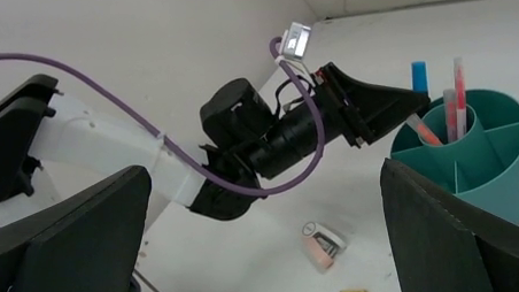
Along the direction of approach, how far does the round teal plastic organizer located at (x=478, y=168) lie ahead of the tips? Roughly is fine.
The forward offset of the round teal plastic organizer located at (x=478, y=168) from the gripper's fingertips along the gripper's axis is 17 cm.
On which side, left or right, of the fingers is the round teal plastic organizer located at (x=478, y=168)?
In this image, the round teal plastic organizer located at (x=478, y=168) sits on the gripper's right.
